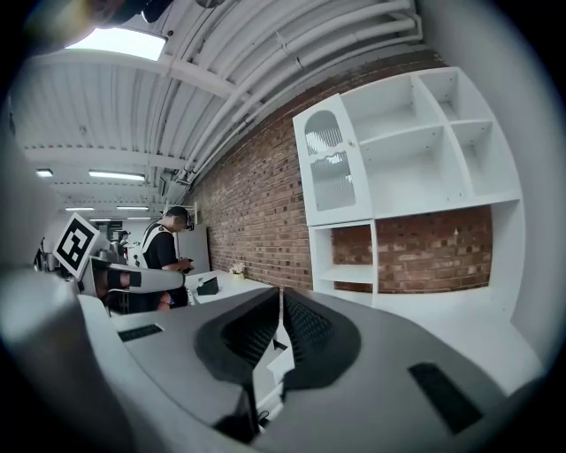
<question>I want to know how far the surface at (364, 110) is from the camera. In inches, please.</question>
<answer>around 21.7 in</answer>
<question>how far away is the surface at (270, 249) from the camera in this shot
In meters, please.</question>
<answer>around 1.243 m</answer>
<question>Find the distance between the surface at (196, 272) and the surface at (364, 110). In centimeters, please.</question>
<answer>around 282.2 cm</answer>
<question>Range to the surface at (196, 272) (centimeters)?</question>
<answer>around 196.2 cm</answer>
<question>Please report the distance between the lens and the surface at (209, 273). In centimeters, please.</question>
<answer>around 170.7 cm</answer>
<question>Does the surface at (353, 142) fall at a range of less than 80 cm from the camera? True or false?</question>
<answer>true</answer>
